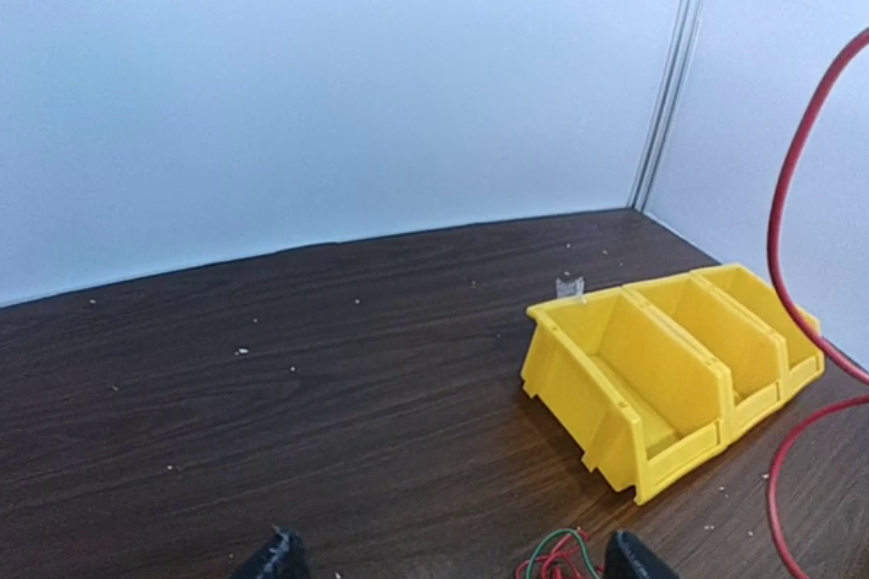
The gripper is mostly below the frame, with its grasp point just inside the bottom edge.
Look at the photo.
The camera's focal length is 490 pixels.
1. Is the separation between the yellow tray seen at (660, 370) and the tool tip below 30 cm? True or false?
false
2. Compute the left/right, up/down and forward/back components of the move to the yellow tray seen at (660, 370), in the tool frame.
right 19.0 cm, down 14.1 cm and forward 30.0 cm
